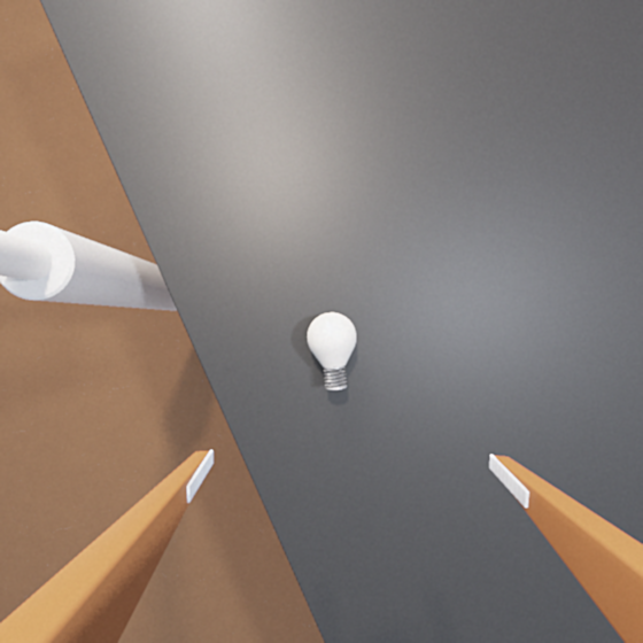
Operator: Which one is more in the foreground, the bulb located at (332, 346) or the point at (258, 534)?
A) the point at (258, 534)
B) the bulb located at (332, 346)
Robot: B) the bulb located at (332, 346)
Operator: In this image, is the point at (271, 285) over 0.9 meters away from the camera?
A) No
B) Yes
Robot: A) No
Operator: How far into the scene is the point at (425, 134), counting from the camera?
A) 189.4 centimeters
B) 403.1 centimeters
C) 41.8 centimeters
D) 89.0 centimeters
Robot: C) 41.8 centimeters
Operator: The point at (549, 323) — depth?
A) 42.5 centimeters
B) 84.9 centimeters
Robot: A) 42.5 centimeters
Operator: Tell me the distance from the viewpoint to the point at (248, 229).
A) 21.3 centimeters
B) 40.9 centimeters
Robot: B) 40.9 centimeters
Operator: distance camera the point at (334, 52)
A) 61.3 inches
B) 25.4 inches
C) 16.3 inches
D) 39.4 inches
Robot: C) 16.3 inches
